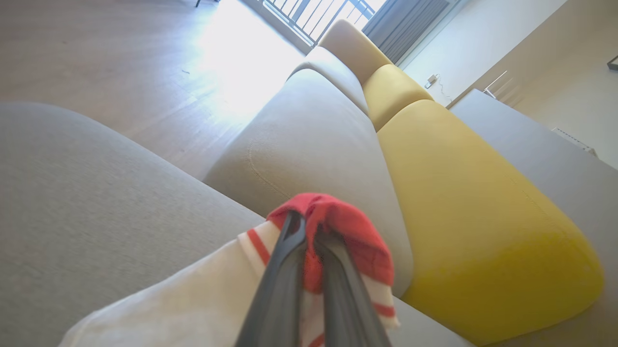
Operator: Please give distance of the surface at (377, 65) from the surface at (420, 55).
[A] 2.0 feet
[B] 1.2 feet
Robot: [A] 2.0 feet
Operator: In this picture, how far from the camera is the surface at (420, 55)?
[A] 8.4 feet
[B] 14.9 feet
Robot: [A] 8.4 feet
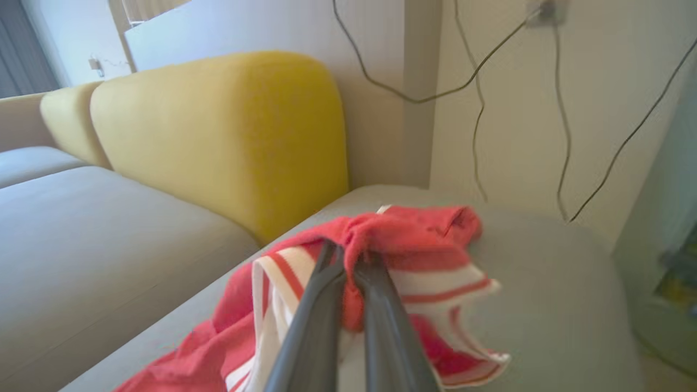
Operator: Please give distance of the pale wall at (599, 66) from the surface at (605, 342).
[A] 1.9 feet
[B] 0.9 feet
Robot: [A] 1.9 feet
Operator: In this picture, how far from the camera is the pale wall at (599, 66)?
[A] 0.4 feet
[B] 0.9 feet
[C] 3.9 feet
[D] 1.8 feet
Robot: [D] 1.8 feet
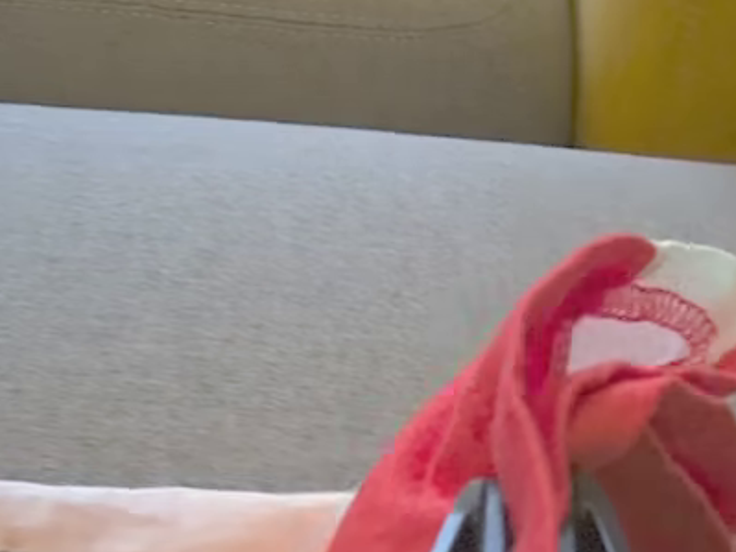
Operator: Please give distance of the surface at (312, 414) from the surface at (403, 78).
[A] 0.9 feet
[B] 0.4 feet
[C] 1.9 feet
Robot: [A] 0.9 feet
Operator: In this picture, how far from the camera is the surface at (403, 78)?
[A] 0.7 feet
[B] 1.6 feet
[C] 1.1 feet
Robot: [B] 1.6 feet
